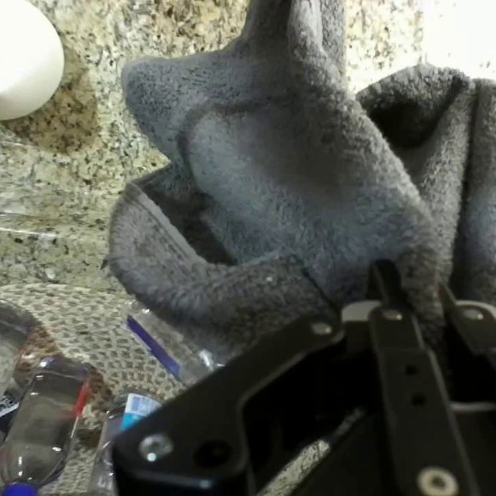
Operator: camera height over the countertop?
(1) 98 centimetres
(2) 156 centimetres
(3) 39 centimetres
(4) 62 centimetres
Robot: (4) 62 centimetres
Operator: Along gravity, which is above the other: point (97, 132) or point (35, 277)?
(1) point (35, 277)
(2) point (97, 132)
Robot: (1) point (35, 277)
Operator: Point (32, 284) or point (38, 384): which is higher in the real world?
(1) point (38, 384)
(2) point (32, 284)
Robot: (1) point (38, 384)
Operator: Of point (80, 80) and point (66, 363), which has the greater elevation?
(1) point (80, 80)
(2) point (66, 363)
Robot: (2) point (66, 363)
